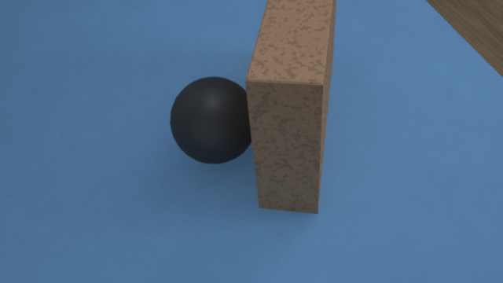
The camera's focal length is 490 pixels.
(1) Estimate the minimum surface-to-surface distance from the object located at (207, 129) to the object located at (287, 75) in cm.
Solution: 0.7
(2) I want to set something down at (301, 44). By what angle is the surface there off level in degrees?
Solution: 0
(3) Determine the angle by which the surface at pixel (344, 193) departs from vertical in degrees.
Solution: 90
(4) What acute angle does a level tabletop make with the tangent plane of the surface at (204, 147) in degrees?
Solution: 81
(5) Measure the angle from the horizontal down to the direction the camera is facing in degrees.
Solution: 47
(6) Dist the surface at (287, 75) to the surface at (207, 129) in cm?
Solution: 8.0
